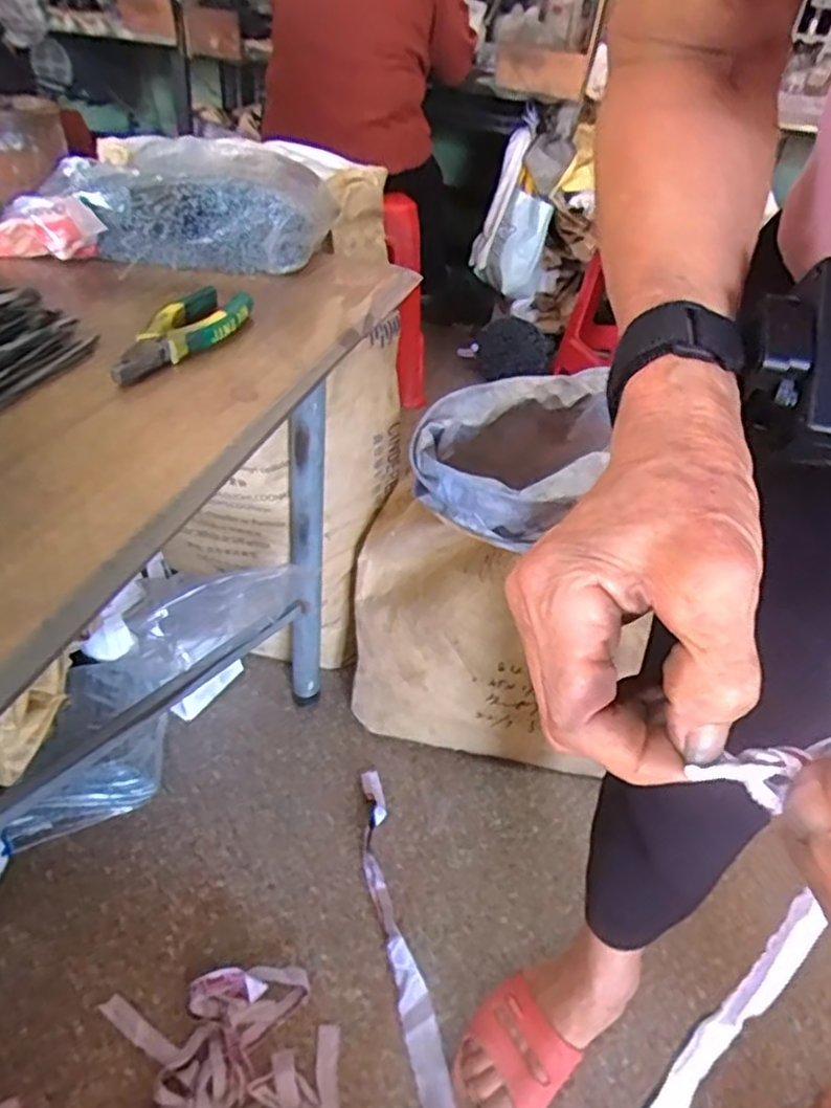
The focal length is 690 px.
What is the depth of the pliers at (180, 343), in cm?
49.6
